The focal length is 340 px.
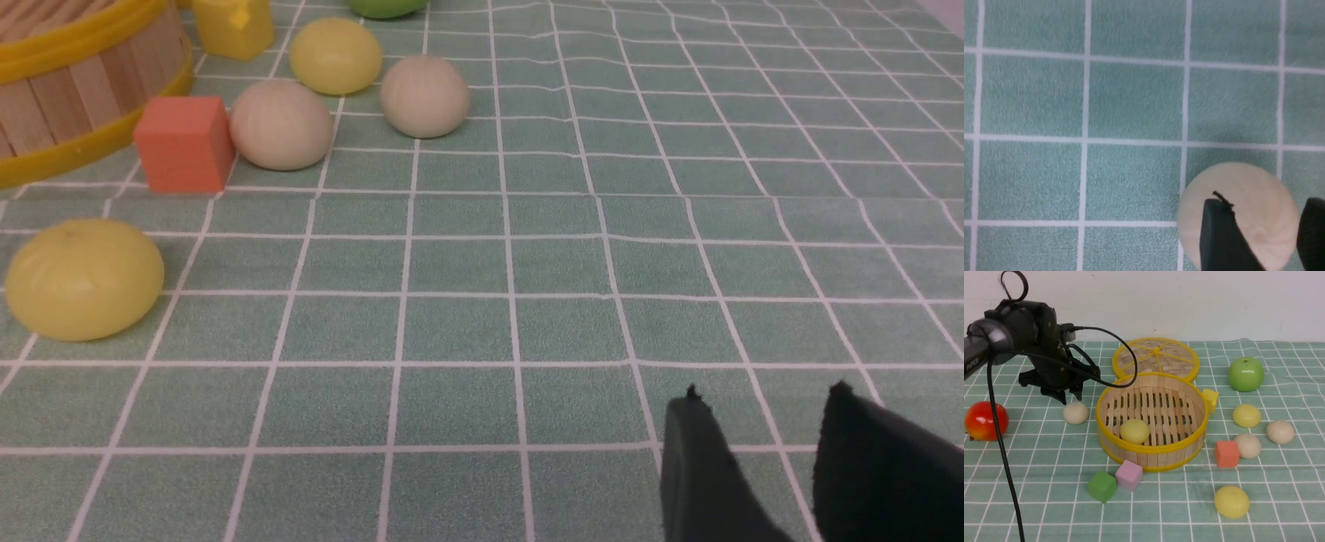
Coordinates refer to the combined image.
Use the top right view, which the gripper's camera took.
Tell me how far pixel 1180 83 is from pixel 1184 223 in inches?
2.75

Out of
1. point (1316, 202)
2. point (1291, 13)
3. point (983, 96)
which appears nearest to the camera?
point (1316, 202)

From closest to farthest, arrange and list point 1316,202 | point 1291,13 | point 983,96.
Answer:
point 1316,202
point 983,96
point 1291,13

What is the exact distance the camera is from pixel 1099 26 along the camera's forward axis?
17.0 centimetres

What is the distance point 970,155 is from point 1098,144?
0.060 meters

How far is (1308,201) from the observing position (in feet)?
0.377

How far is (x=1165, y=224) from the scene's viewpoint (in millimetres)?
173

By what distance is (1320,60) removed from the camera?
187 millimetres

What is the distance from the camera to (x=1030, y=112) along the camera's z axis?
165mm

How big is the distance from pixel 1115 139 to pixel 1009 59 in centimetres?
6.4

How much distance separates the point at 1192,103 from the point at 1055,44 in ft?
0.246

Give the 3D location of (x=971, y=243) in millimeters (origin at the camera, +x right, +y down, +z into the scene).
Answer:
(-82, 51, 159)

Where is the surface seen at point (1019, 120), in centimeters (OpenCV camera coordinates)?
(-6.1, -0.8, 16.4)

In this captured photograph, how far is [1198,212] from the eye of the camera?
0.504 ft

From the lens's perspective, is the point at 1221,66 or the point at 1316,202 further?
the point at 1221,66

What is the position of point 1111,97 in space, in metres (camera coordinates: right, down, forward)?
(-0.017, -0.019, 0.171)

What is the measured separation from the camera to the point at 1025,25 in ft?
0.537

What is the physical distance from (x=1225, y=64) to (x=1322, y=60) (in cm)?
5.4

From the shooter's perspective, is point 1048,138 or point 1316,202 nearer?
point 1316,202

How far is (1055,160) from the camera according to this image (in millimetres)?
166

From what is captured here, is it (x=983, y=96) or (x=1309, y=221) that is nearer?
(x=1309, y=221)

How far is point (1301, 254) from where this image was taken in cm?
11.7

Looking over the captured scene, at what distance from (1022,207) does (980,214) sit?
0.062ft
